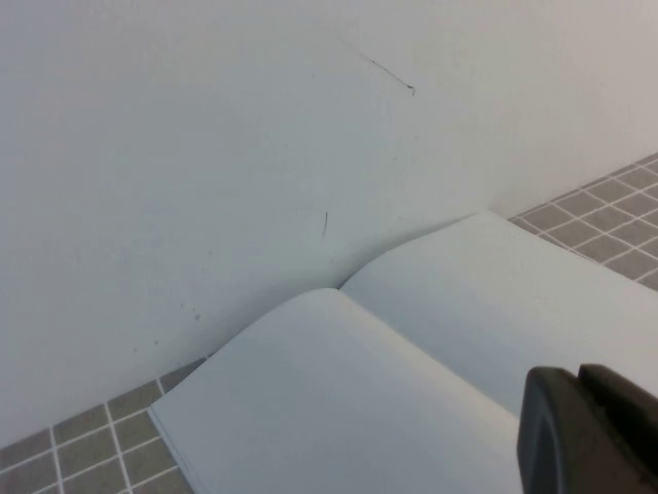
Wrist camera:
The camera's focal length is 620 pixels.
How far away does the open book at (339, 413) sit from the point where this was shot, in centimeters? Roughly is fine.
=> Looks like 51 centimeters.
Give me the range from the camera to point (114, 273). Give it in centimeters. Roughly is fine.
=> About 54 centimeters.
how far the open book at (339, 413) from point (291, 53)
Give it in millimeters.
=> Straight line: 301 millimeters.
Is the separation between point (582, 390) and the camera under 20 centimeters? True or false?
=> true
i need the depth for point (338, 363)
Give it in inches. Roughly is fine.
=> Roughly 22 inches.
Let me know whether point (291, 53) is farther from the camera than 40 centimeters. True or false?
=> true
